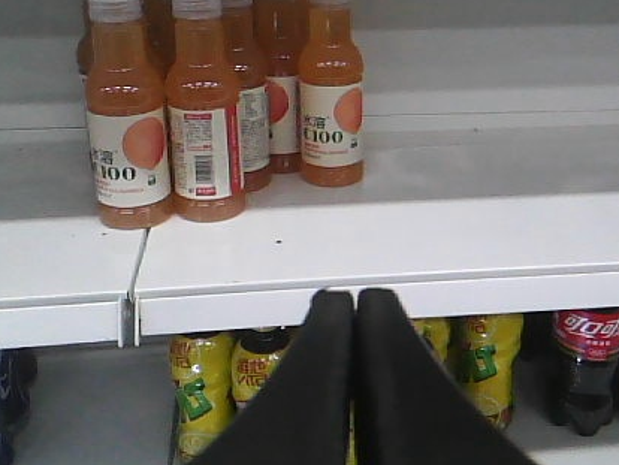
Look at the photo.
From where the picture was taken, point column 565, row 90 is about 88.4 cm away.
Point column 166, row 239 has a depth from the camera of 63.8 cm.
The depth of point column 39, row 414 is 90.2 cm.
Taking depth into account, point column 159, row 9 and point column 41, row 371 are 53.0 cm apart.
As for point column 546, row 317 and point column 159, row 9, the farther away is point column 546, row 317.
The camera sees point column 85, row 308 at a depth of 56.0 cm.
The 3D distance between point column 39, row 414 and point column 166, row 239 comes to 38.1 cm.
